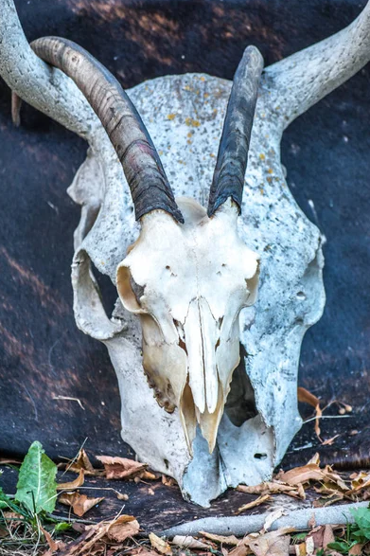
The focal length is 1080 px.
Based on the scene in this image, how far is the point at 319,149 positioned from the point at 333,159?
0.25 ft

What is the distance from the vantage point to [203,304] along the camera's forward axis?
9.65 ft

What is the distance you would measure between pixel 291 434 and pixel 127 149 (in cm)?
109

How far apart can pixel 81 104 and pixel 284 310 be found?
3.58 ft

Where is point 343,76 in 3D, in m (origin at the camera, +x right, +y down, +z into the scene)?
(0.59, -0.76, 4.05)

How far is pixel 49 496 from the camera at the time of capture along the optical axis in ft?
10.6

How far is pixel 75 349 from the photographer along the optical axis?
4.29 m

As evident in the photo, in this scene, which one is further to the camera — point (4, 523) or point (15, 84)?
point (15, 84)

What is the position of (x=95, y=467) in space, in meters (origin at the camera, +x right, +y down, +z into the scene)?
(-0.31, 0.66, 3.77)

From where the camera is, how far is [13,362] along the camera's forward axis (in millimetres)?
4239

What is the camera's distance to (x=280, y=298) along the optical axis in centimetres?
351

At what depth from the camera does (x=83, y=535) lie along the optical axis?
3.07m

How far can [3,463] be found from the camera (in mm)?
3766

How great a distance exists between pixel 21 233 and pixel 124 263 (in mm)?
1510

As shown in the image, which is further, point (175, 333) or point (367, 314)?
point (367, 314)

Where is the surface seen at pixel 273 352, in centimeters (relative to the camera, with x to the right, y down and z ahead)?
(29, 24, 346)

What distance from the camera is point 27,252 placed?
443cm

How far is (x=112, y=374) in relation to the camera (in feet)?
13.7

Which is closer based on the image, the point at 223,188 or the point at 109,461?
the point at 223,188

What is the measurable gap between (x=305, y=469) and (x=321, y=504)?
0.73ft

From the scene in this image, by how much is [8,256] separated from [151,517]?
1.55 metres

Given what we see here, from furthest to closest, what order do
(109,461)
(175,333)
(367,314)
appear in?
(367,314) → (109,461) → (175,333)

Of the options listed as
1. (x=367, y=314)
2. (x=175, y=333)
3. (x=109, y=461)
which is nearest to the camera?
(x=175, y=333)
